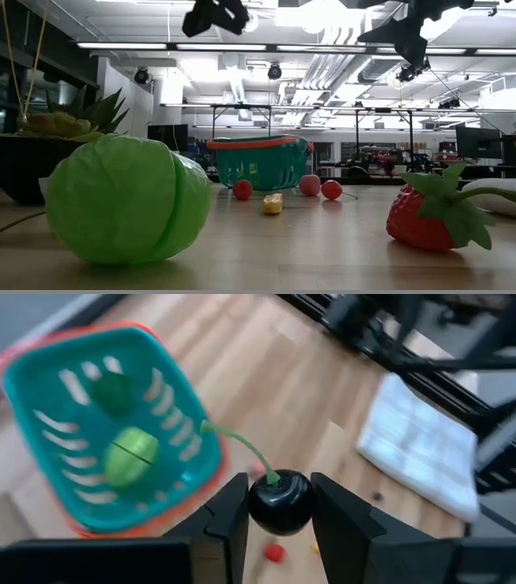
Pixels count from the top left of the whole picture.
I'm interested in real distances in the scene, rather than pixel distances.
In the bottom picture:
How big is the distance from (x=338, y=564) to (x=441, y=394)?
654mm

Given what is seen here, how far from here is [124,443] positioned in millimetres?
315

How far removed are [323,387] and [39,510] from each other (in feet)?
1.558

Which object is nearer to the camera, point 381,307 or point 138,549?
point 138,549

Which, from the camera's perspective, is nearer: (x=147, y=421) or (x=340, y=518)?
(x=340, y=518)

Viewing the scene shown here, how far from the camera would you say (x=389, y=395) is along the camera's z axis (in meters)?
0.510

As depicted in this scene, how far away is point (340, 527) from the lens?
0.073 metres

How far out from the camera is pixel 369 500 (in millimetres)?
447

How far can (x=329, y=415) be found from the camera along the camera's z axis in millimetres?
489

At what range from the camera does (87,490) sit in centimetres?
32.0

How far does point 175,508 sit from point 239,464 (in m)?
0.146

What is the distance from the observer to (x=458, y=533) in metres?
0.479

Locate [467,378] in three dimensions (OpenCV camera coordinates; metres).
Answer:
(0.518, -0.156, 0.644)

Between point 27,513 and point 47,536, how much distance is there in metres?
0.037

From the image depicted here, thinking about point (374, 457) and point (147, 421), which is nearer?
point (147, 421)

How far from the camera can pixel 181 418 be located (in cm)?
36.9

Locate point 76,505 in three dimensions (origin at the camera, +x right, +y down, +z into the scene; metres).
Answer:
(-0.165, 0.058, 0.234)
